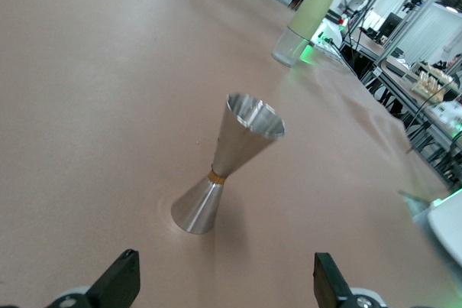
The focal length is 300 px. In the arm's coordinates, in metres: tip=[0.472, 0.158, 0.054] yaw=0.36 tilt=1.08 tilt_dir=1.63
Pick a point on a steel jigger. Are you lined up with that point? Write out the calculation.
Steel jigger: pixel (227, 163)
Going straight down, the gripper lands at: (185, 306)
Gap right in the picture ~ -0.004 m
Gap up in the picture ~ 0.076 m
Picture right, in the arm's axes = (cos(yaw), sin(yaw)) = (cos(0.36), sin(0.36)) = (0.936, 0.352)
Picture up, in the arm's axes = (-sin(yaw), cos(yaw)) = (-0.352, 0.936)
Move = gap right * picture right + gap up * picture up = -0.004 * (0.936, 0.352) + 0.076 * (-0.352, 0.936) = (-0.030, 0.070) m
Target = tip + move = (0.472, 0.158) + (-0.030, 0.070) = (0.442, 0.228) m
Distance to move = sqrt((-0.030)**2 + 0.070**2) = 0.076 m
Lined up (within 0.02 m)? 0.076 >= 0.02, so no
